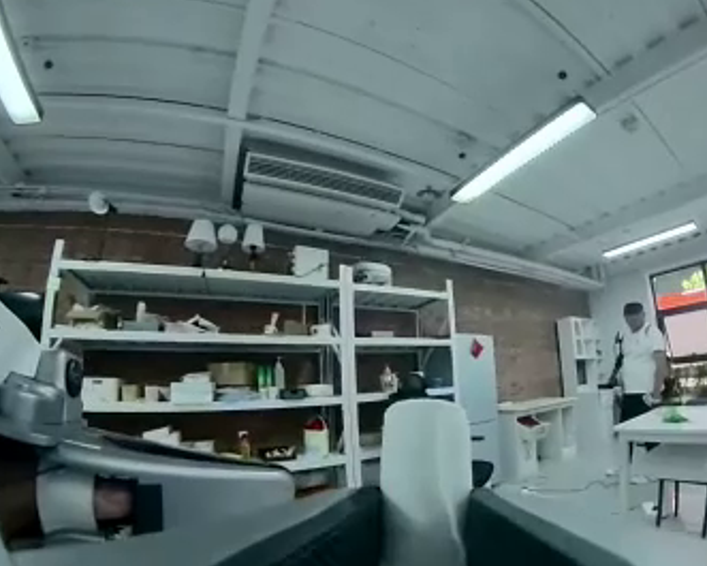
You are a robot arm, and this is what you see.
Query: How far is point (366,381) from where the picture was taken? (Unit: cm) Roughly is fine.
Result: 301
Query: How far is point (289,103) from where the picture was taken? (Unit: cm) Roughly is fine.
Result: 221
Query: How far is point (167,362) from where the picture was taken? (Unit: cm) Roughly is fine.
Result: 250
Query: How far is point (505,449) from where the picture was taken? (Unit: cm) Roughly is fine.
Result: 290
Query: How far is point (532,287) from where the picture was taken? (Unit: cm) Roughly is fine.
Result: 445
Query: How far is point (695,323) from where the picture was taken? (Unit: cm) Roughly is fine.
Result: 322
